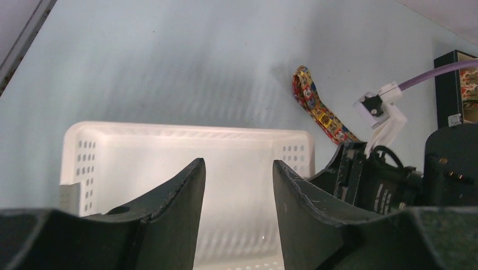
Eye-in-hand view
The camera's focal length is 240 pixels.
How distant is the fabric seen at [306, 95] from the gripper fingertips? 31.9 centimetres
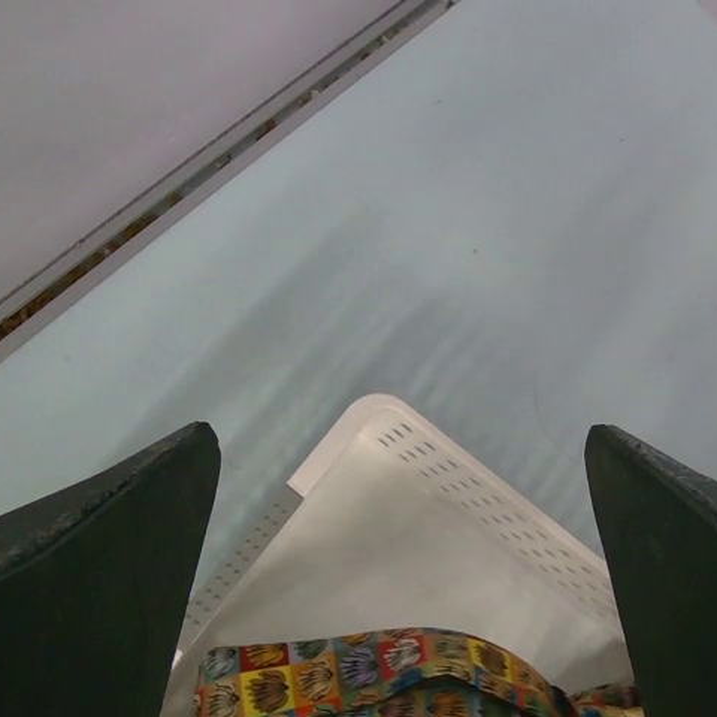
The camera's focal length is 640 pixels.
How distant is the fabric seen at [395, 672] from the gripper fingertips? 20.5 centimetres
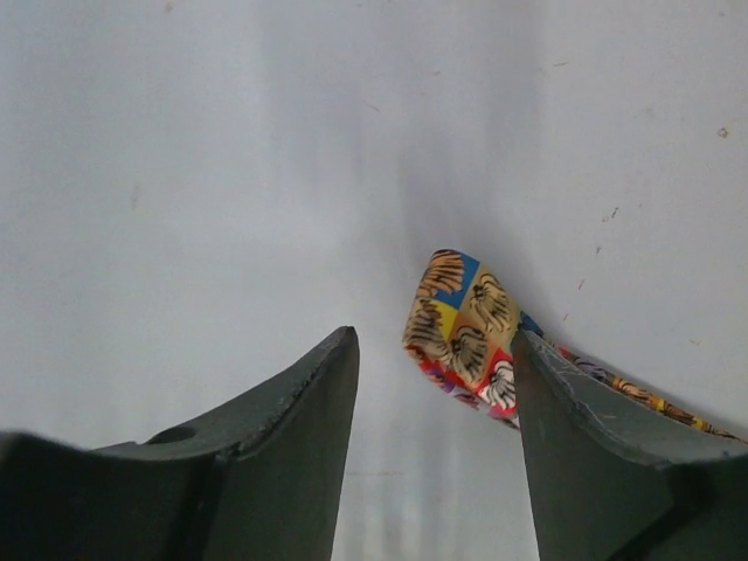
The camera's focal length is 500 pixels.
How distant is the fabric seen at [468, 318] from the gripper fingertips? 1.5 centimetres
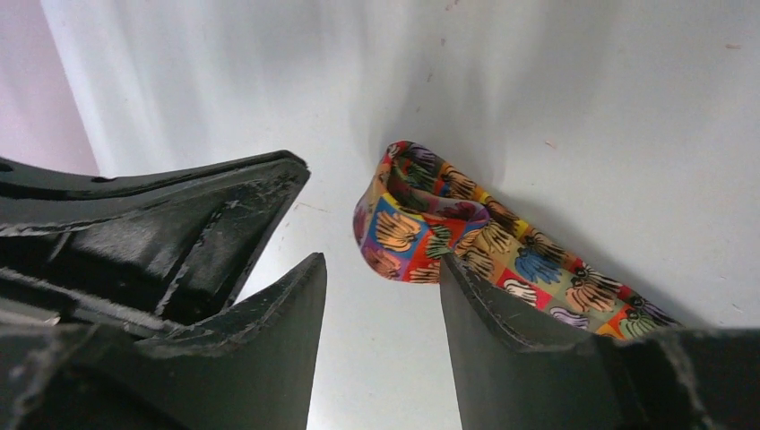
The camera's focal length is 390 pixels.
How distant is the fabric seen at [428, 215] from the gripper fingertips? 2.6 centimetres
